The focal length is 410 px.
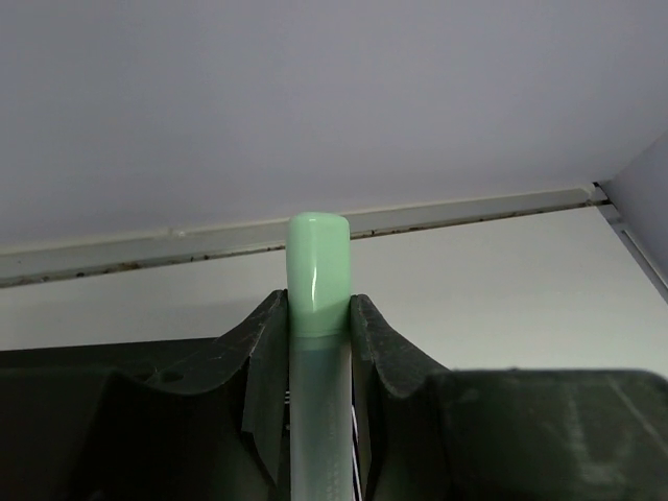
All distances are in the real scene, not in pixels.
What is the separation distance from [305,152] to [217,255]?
12.1cm

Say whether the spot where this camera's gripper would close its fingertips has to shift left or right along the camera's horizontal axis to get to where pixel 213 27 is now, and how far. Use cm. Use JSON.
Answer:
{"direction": "left", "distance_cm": 6.5}

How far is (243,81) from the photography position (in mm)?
267

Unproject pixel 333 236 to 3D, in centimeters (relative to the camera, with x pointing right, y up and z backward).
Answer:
(-0.1, 0.7, -14.0)

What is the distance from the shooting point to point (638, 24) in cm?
32.6

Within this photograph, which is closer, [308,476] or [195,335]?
[308,476]

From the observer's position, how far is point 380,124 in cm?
33.9

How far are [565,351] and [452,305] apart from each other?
0.375ft

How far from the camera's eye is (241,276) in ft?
1.14

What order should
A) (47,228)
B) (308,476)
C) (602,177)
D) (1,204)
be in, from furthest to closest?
(602,177), (47,228), (1,204), (308,476)

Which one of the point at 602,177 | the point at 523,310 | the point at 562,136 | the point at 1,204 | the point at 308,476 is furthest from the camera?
the point at 602,177

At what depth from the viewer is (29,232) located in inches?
12.65

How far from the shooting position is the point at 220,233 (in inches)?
15.08

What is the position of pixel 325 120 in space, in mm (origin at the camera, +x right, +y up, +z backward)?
(-9, 106, -318)

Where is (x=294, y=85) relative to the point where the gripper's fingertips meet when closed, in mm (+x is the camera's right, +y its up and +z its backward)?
(-23, 135, -132)

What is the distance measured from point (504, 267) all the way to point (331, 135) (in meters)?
0.22

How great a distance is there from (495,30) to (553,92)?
4.48 inches

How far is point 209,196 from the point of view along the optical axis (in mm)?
351

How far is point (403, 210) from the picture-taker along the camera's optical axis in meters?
0.45

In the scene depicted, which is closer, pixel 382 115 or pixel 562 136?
pixel 382 115

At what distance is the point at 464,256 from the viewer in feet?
1.35

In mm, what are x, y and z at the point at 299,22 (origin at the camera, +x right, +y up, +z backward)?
(-23, 141, -244)

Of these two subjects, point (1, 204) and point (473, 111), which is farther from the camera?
point (473, 111)

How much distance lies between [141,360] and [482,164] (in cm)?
38.2

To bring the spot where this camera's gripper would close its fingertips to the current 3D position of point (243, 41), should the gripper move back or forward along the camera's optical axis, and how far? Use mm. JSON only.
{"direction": "forward", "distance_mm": 94}

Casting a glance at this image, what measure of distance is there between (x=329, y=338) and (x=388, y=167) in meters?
0.28

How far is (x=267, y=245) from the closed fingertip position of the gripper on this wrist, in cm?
24.0
